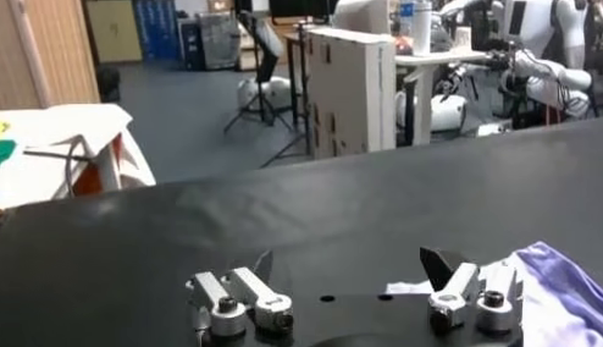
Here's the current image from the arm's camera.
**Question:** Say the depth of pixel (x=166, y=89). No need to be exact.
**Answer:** About 16 ft

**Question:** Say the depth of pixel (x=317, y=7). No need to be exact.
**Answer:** About 7 ft

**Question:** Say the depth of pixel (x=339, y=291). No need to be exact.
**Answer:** About 1 ft

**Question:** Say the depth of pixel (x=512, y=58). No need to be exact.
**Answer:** About 5 ft

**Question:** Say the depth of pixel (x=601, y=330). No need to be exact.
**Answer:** About 1 ft

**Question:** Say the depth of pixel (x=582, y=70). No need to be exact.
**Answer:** About 6 ft

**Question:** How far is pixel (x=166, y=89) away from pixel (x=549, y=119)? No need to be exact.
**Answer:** About 14 ft

